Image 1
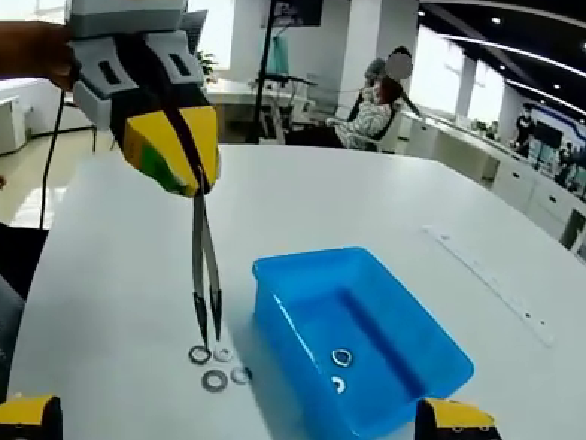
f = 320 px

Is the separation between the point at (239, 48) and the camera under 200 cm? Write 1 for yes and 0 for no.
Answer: 0
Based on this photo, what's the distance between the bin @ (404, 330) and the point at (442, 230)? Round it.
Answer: The straight-line distance between the bin @ (404, 330) and the point at (442, 230) is 34 cm.
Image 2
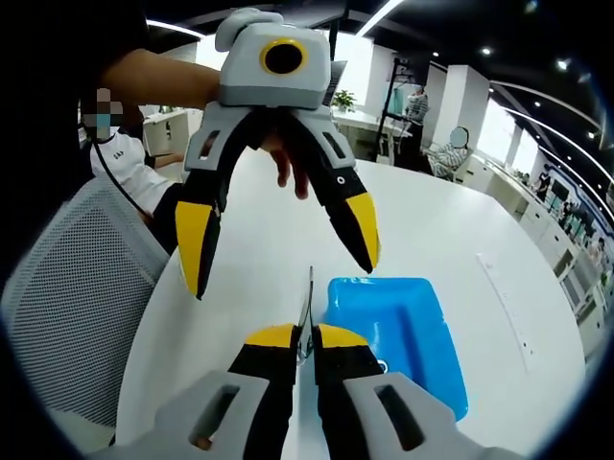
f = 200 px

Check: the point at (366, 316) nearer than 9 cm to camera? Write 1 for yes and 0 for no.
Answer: 0
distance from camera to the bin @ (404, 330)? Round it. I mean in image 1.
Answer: Relative to the camera, the bin @ (404, 330) sits at a depth of 25 cm.
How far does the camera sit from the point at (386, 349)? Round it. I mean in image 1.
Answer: The camera sees the point at (386, 349) at a depth of 26 cm.
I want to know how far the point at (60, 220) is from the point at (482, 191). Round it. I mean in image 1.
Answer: The point at (60, 220) and the point at (482, 191) sit about 112 cm from each other.
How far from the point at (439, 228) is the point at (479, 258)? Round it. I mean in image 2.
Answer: Measured in 3D, the distance from the point at (479, 258) to the point at (439, 228) is 12 cm.
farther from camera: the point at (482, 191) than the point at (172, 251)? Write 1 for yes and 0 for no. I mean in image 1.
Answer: 1
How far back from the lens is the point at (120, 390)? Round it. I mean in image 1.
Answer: The scene depth at the point at (120, 390) is 17 cm.
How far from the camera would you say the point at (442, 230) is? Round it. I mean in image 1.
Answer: The point at (442, 230) is at a depth of 54 cm.
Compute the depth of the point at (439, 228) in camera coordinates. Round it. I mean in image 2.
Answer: The distance between the lens and the point at (439, 228) is 39 cm.
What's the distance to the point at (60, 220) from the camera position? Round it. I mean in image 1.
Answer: Seen from the camera, the point at (60, 220) lies at a depth of 35 cm.
